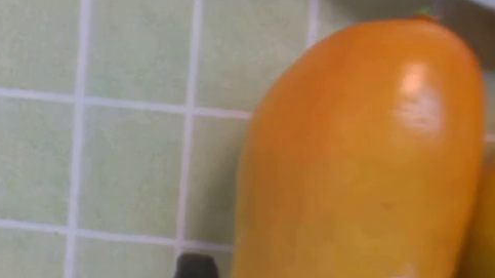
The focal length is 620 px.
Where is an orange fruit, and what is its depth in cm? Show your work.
Pixel: (362, 205)
Edges: (237, 190), (467, 225)
Span in the image = √((467 − 237)² + (225 − 190)²) = 233 px
Physical span ≈ 6.1 cm
Distance from the camera = focal length × physical span / span in the image = 620 × 6.1 / 233 = 16.2 cm
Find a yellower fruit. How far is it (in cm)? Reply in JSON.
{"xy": [485, 256], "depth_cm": 16.8}
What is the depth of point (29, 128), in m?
0.226
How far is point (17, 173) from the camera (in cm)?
22.8
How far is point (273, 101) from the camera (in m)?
0.176
